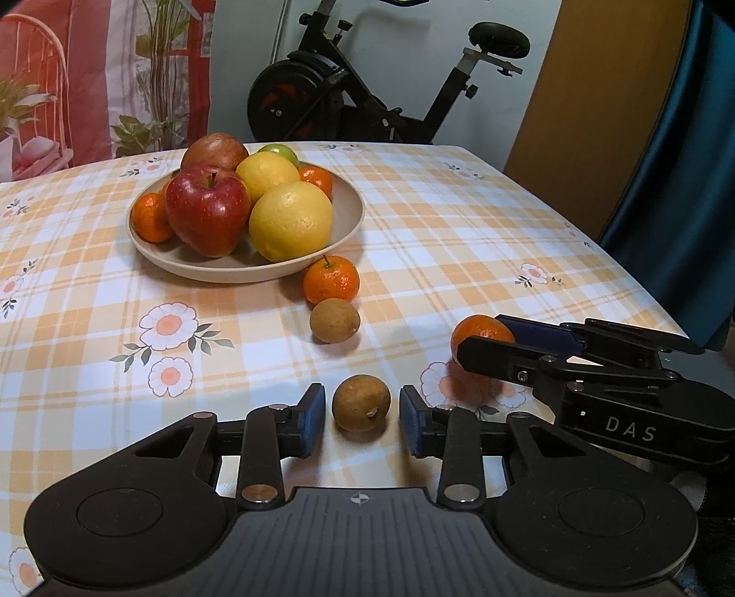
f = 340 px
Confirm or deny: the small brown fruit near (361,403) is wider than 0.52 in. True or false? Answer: true
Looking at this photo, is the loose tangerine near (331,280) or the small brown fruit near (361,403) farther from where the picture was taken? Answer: The loose tangerine is the farther one.
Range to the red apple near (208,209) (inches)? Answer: 8 in or so.
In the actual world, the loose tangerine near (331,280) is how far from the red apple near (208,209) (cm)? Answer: Roughly 9 cm.
